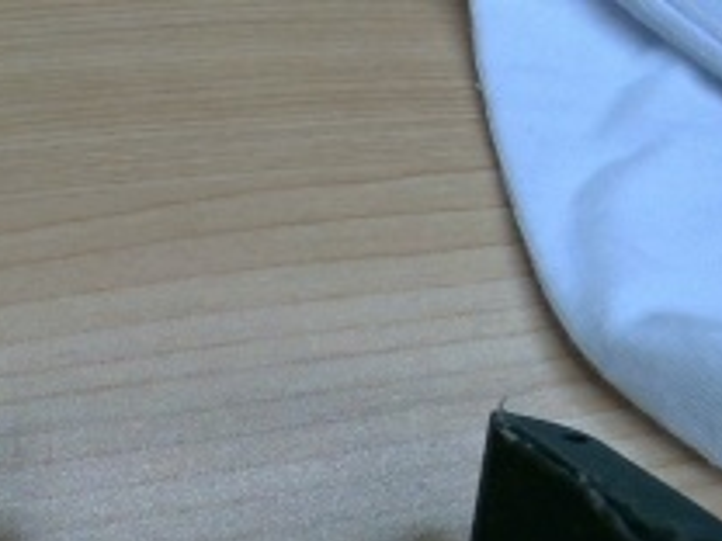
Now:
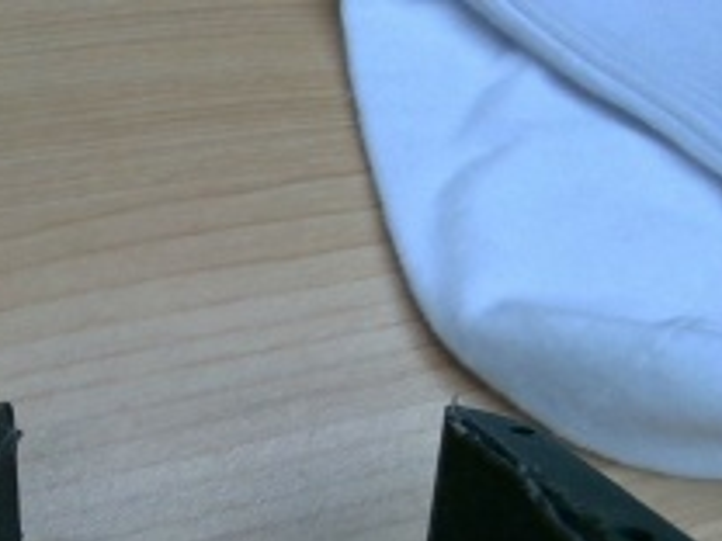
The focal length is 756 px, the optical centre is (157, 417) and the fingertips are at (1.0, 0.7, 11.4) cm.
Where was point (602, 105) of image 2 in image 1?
out of view
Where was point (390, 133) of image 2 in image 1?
[521, 128]
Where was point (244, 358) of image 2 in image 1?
[359, 358]
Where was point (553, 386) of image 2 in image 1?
[715, 410]
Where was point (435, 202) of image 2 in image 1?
[572, 203]
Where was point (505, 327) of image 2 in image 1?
[658, 341]
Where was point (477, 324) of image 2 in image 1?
[625, 336]
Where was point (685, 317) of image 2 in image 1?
out of view
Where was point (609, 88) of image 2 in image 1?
out of view
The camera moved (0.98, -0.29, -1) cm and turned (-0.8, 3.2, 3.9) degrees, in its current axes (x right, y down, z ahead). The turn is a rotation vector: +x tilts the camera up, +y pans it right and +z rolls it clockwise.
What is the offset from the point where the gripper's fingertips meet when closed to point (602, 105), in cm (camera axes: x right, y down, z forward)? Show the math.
Same point in image 1: out of view, so can't triangulate
Estimated depth: about 16.7 cm
Right of the camera = (x - centre x) * depth / focal length = (602 - 157) * 16.7 / 756 = 9.8 cm
Down from the camera = (y - centre y) * depth / focal length = (105 - 417) * 16.7 / 756 = -6.9 cm
Offset = (right, down, depth) - fingertips = (9.8, -6.9, 16.7) - (1.0, 0.7, 11.4) = (8.8, -7.6, 5.3) cm
Between the fingers? no
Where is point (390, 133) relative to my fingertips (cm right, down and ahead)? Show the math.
Same point in image 1: (521, 128)
Lens distortion: small
With the camera's turn undone = (521, 128) rotated by (0.8, -3.2, -3.9) degrees = (452, 101)
Shift in x = 452 - 390 = 62 px
Pixels from centre = 452 - 157 = 295 px
Depth = (focal length * move right - pixels from centre * move ahead) / shift = (756 * 0.98 - 295 * (-1)) / 62 = (740.88 - (-295)) / 62 = 1035.88 / 62 = 16.7 cm
Right of the camera = (x - centre x) * depth / focal length = (390 - 157) * 16.7 / 756 = 5.1 cm
Down from the camera = (y - centre y) * depth / focal length = (133 - 417) * 16.7 / 756 = -6.3 cm
Offset = (right, down, depth) - fingertips = (5.1, -6.3, 16.7) - (1.0, 0.7, 11.4) = (4.1, -7.0, 5.3) cm
Between the fingers? no
